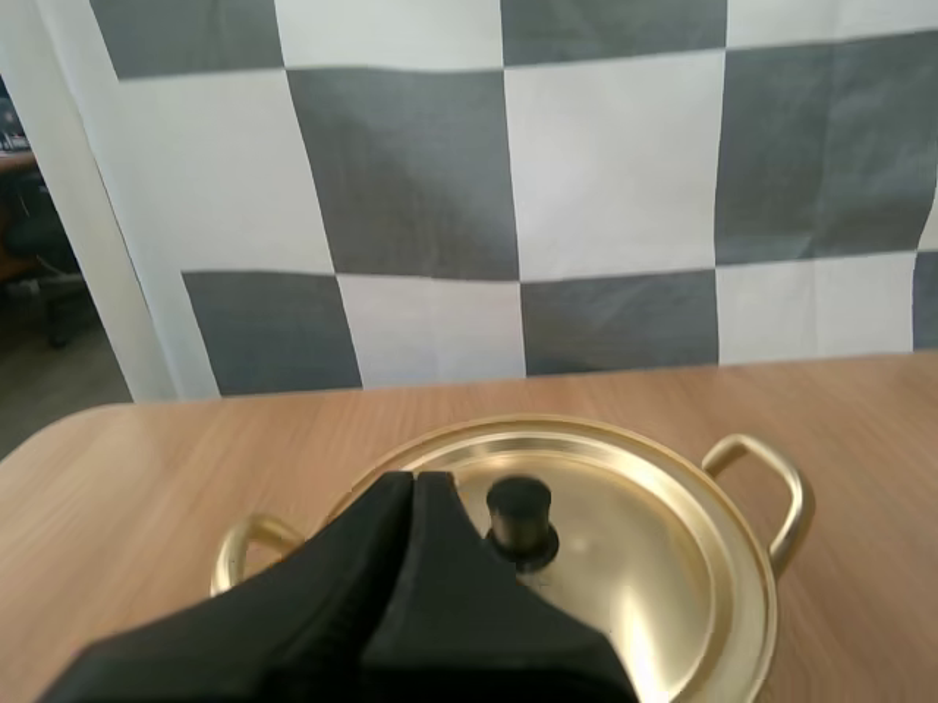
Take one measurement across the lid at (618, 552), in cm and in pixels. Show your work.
Physical size ≈ 15.8 cm
Endpoints: (428, 436), (773, 647)
Size in the image = sqrt((773 - 428)^2 + (647 - 436)^2) = 404 px
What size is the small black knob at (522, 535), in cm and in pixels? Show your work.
Physical size ≈ 3.2 cm
Endpoints: (522, 476), (522, 570)
Size in the image = 570 - 476 = 94 px
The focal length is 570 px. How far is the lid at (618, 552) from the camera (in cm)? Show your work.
Depth = focal length * physical size / size in the image = 570 * 15.8 / 404 = 22.3 cm
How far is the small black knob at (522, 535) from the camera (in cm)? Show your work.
Depth = focal length * physical size / size in the image = 570 * 3.2 / 94 = 19.4 cm
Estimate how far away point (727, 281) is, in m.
0.452
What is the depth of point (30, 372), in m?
2.281
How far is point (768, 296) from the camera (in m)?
0.454
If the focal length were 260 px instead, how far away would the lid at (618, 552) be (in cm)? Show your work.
Depth = focal length * physical size / size in the image = 260 * 15.8 / 404 = 10.2 cm
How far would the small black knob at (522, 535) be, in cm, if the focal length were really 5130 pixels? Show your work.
Depth = focal length * physical size / size in the image = 5130 * 3.2 / 94 = 174.6 cm
